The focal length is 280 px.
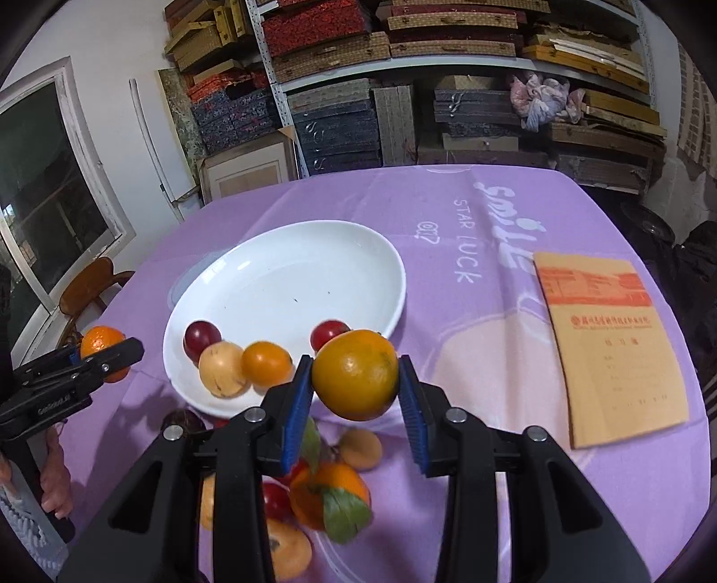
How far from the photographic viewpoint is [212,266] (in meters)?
0.322

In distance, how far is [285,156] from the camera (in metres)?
1.155

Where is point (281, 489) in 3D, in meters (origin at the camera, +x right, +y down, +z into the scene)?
(-0.046, 0.122, 0.138)

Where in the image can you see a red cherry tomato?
(328,333)

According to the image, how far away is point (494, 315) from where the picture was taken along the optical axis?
223 mm

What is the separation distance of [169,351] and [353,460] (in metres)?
0.206

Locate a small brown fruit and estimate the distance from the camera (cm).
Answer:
(361,449), 14.8 cm

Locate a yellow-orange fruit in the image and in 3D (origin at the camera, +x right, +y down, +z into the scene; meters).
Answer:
[355, 373], at (0.001, 0.029, 0.099)

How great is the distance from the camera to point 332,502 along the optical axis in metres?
0.111

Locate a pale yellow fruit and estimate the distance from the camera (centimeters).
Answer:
[223, 375], 19.0 centimeters

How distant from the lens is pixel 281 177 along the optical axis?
1.216 m

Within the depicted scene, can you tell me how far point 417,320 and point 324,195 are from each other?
357 millimetres

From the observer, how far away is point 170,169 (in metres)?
1.162

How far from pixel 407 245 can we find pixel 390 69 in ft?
3.686

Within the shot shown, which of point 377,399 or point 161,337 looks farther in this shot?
point 161,337

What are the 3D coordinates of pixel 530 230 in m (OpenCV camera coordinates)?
(0.232, -0.086, 0.301)

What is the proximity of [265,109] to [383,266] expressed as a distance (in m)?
1.350

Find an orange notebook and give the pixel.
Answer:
(605, 345)

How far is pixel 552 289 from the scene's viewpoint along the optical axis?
0.217m

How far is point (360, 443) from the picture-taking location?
151 millimetres

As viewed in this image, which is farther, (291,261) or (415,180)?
(415,180)

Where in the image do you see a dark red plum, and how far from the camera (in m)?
(202,337), 0.221 m

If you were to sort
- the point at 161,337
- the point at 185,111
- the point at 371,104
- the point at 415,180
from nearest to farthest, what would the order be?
the point at 161,337 < the point at 415,180 < the point at 371,104 < the point at 185,111
